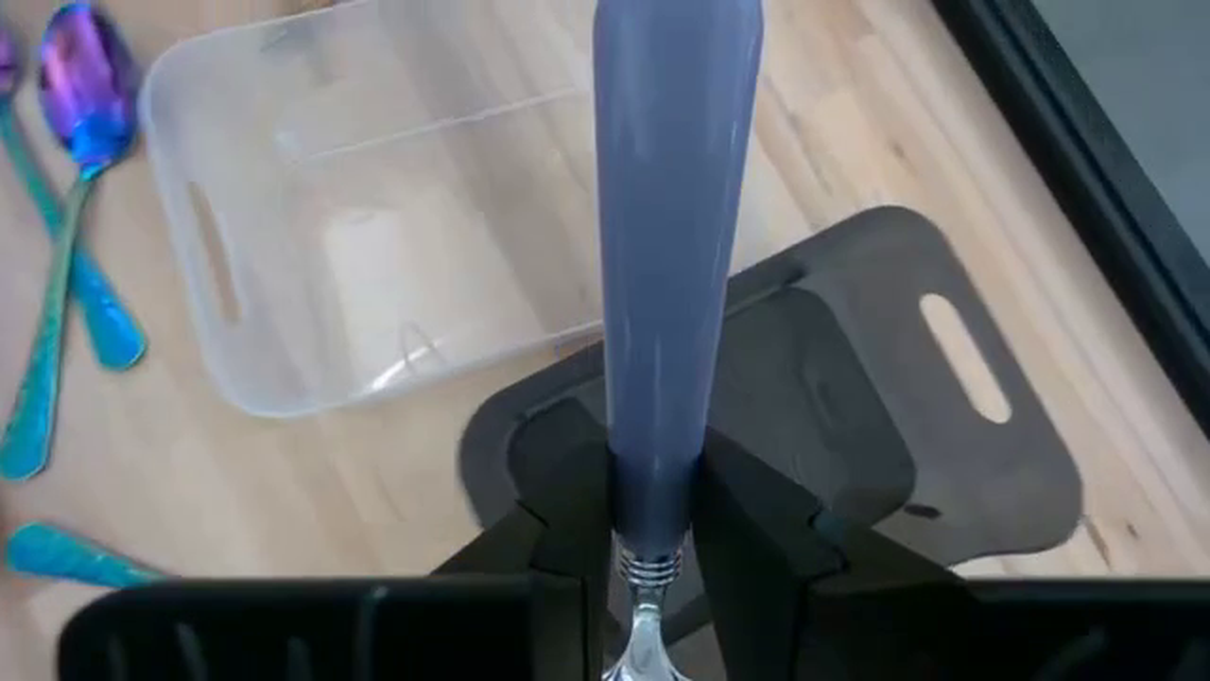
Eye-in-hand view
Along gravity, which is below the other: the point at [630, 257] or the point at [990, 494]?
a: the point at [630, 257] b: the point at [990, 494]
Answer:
b
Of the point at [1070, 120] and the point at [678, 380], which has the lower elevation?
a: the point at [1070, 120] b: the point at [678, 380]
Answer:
a
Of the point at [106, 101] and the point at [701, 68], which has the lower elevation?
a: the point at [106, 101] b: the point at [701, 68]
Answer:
a
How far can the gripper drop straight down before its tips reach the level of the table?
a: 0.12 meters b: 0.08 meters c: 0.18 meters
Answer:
c
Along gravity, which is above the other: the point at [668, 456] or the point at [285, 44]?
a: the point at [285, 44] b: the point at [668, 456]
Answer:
b
